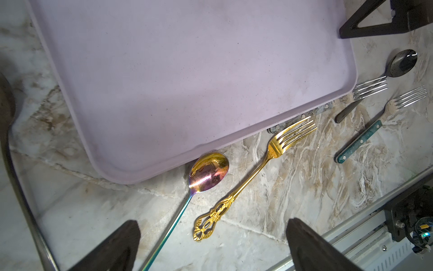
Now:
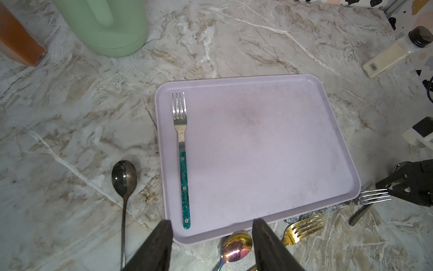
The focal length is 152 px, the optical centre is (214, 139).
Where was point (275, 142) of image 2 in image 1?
[256, 25]
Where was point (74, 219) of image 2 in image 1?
out of view
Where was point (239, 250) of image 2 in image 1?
[212, 174]
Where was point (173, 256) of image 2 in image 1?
[120, 200]
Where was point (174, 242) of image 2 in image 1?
[113, 182]
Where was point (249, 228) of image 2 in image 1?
[224, 145]
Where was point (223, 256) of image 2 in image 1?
[192, 186]
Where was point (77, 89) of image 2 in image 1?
out of view
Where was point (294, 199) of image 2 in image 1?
[281, 105]
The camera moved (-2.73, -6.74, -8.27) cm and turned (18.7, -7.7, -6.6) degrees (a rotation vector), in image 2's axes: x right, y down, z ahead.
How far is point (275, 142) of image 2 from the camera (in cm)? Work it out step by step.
Match in image 1: (256, 25)
Lens distortion: small, but non-square pixels can throw off triangulation
Estimated depth ≈ 30.6 cm
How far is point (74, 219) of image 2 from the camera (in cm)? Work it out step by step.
Match in image 1: out of view, so can't triangulate
Estimated depth ≈ 22.1 cm
